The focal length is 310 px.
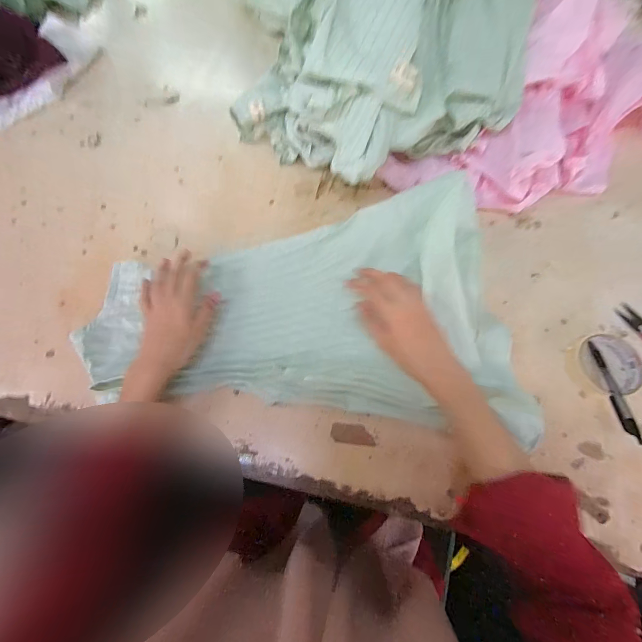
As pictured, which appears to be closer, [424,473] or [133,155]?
[424,473]

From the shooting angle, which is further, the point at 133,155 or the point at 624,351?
the point at 133,155

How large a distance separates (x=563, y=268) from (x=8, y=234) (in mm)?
866

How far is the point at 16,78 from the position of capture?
22.52 inches

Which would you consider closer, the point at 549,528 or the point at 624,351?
the point at 549,528

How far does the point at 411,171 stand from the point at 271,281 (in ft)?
0.94

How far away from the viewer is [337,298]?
432 millimetres

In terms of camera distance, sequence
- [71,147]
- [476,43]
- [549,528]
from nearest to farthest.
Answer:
[549,528] → [476,43] → [71,147]

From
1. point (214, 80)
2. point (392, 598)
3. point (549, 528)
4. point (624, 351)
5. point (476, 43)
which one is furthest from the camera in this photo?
point (214, 80)

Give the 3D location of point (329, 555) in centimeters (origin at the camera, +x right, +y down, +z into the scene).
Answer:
(1.0, 30.2, 40.1)

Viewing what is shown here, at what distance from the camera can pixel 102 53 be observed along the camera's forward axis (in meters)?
0.66

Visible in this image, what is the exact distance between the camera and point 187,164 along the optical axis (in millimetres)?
558

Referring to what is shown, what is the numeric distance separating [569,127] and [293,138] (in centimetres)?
46.9

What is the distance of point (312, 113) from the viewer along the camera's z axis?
0.47 metres

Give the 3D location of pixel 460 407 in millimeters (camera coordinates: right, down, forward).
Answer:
(148, 92, 329)

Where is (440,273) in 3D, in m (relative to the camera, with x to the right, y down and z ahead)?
(0.147, -0.059, 0.386)

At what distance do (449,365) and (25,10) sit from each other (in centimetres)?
106.0

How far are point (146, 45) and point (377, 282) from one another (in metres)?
0.79

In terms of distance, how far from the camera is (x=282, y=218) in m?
0.51

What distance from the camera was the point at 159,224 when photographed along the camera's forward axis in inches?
20.52

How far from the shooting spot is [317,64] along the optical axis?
0.43 m

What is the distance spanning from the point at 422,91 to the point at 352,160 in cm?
13.5

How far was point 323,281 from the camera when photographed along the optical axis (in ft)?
1.45
